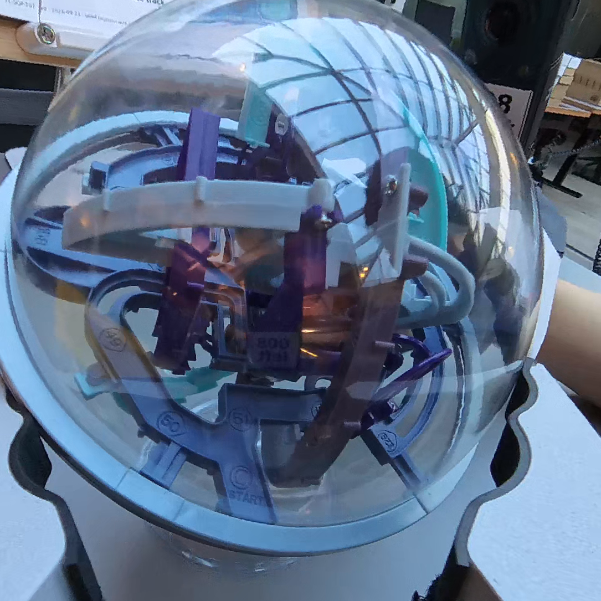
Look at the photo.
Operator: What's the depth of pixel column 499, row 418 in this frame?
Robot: I'd estimate 332mm.
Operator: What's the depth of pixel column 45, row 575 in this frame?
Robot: I'd estimate 58mm.
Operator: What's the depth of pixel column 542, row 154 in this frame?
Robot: I'd estimate 4230mm.
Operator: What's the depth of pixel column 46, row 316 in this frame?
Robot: I'd estimate 97mm.
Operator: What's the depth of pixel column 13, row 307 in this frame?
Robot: I'd estimate 98mm.
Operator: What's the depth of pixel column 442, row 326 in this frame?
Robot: I'd estimate 104mm.
